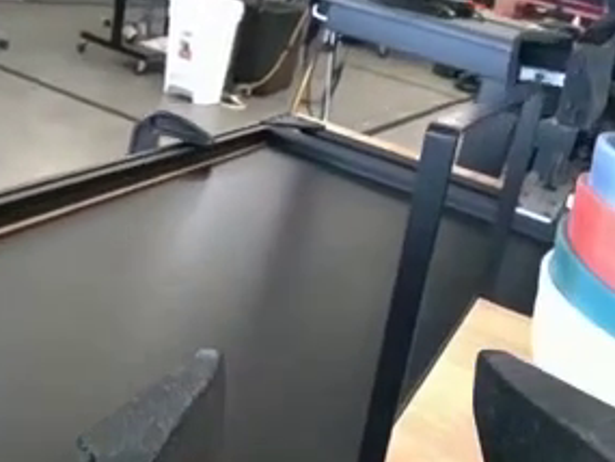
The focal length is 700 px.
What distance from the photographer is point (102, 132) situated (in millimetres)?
3464

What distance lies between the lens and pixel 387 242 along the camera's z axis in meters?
0.616

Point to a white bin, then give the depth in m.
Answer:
[203,44], 4.394 m

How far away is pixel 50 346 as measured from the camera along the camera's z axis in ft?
1.240

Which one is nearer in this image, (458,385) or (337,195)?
(458,385)

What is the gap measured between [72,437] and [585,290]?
9.20 inches

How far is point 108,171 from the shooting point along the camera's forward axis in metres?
0.587

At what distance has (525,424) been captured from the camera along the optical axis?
8.6cm

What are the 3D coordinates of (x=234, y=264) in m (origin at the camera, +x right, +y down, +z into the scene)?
(-0.054, 0.025, 0.514)

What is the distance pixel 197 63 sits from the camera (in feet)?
14.542

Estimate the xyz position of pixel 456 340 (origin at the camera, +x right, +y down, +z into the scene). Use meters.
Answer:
(0.081, 0.060, 0.382)

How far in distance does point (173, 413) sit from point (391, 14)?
1.181 metres

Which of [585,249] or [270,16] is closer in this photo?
[585,249]

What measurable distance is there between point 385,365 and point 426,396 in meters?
0.082

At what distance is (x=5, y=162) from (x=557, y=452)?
10.201 feet

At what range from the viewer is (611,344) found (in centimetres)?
25.8

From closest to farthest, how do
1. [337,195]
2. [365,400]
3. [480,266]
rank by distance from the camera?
[365,400] < [480,266] < [337,195]

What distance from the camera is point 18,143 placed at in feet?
10.165
